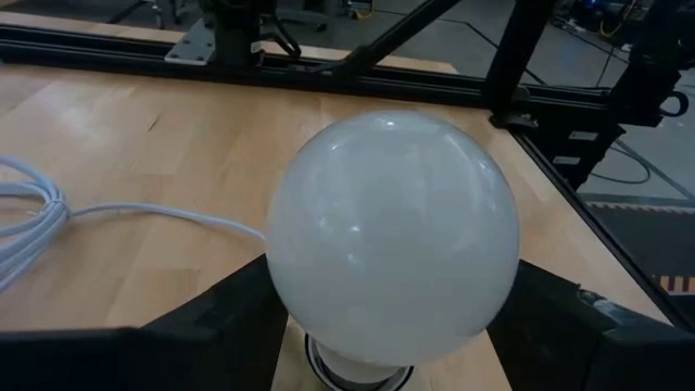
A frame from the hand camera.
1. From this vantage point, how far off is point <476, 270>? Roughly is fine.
7 cm
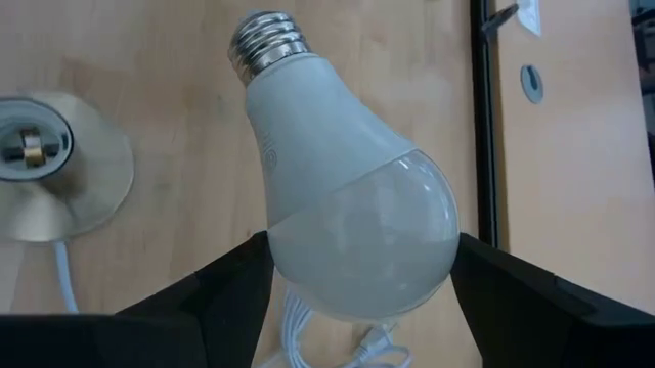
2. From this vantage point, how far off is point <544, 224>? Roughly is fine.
56 cm
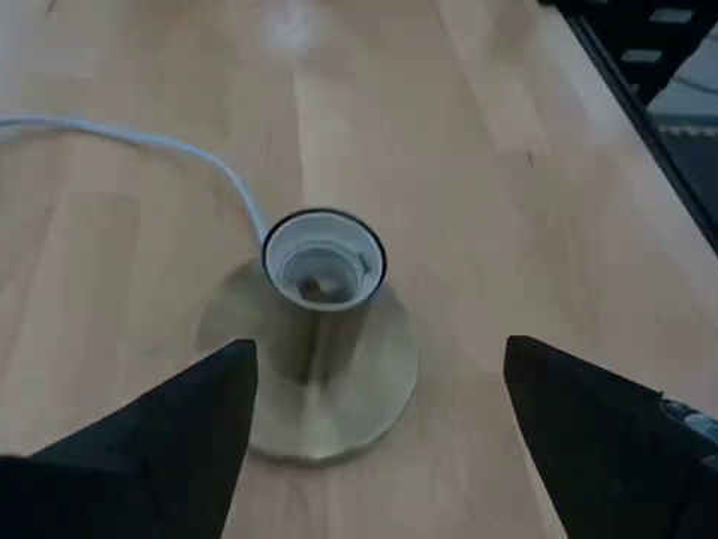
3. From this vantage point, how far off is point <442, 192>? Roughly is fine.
29 cm
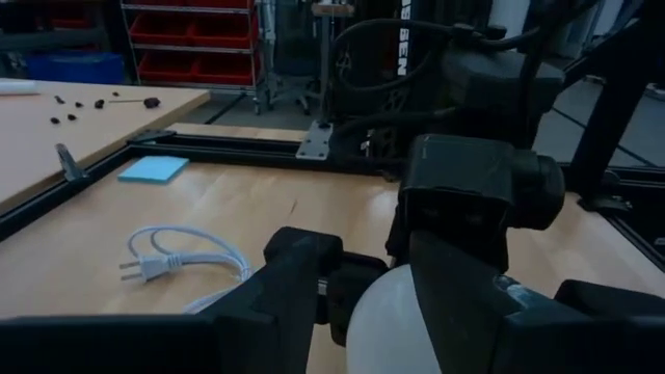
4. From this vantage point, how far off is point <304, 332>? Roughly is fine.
8 cm
